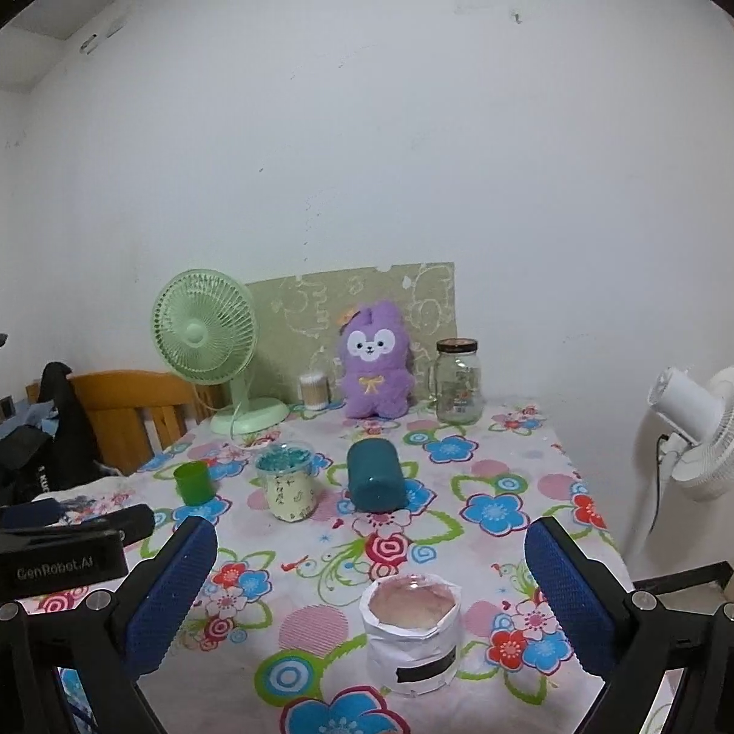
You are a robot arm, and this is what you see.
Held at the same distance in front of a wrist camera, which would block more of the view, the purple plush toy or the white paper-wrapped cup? the purple plush toy
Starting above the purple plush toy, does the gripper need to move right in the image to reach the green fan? no
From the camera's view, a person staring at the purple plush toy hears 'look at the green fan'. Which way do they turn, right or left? left
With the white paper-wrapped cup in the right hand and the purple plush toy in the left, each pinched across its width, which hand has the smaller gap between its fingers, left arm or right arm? right arm
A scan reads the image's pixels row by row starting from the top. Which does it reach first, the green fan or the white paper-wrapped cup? the green fan
